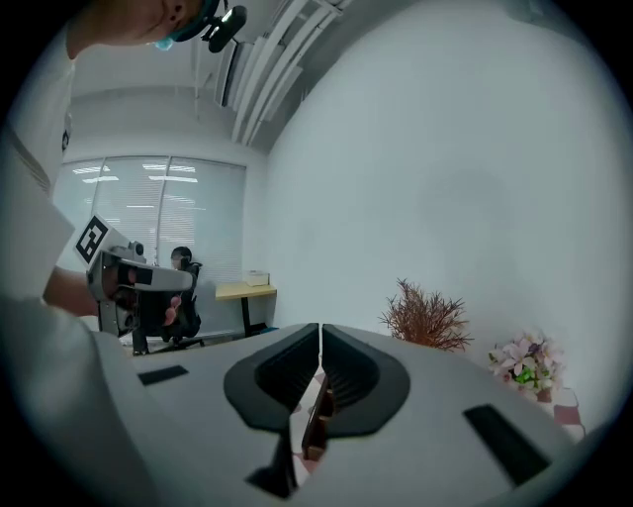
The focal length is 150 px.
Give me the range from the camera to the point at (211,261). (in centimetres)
That's 161.2 centimetres.
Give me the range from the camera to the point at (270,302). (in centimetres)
That's 166.7 centimetres.
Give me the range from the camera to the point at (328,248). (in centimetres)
That's 78.2 centimetres.
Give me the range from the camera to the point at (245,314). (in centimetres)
That's 159.3 centimetres.
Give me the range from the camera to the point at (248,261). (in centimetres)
That's 184.8 centimetres.
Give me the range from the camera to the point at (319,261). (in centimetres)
That's 84.7 centimetres.
